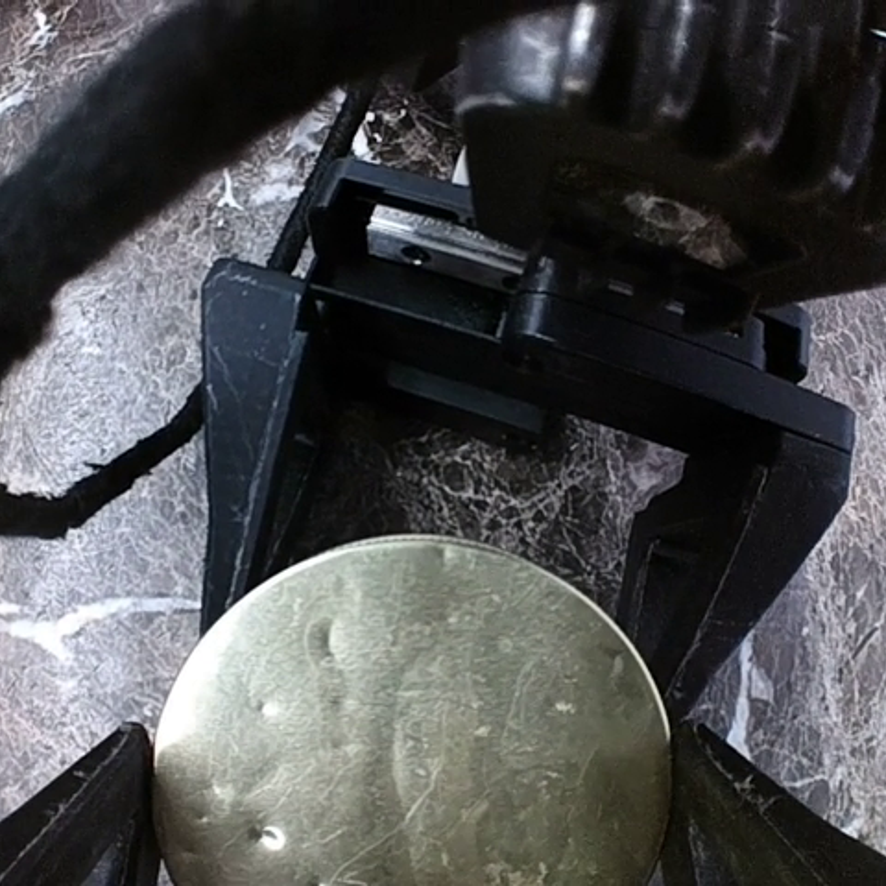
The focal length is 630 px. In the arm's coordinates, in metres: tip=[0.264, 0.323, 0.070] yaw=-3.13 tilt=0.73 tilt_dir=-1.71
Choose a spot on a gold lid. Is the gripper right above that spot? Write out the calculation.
Gold lid: pixel (418, 711)
Going straight down, the gripper lands at: (409, 765)
Offset right in the picture: about 0.000 m
Offset up in the picture: about 0.011 m
Picture right, in the arm's axes = (cos(yaw), sin(yaw)) = (cos(-3.13), sin(-3.13)) = (-1.000, -0.012)
Picture up, in the arm's axes = (-sin(yaw), cos(yaw)) = (0.012, -1.000)
Move = offset right * picture right + offset up * picture up = 0.000 * (-1.000, -0.012) + 0.011 * (0.012, -1.000) = (0.000, -0.011) m
Target = tip + move = (0.264, 0.323) + (0.000, -0.011) = (0.264, 0.312) m
Length of the move = sqrt(0.000^2 + (-0.011)^2) = 0.011 m
Lined up (within 0.02 m)? 0.011 < 0.02, so yes
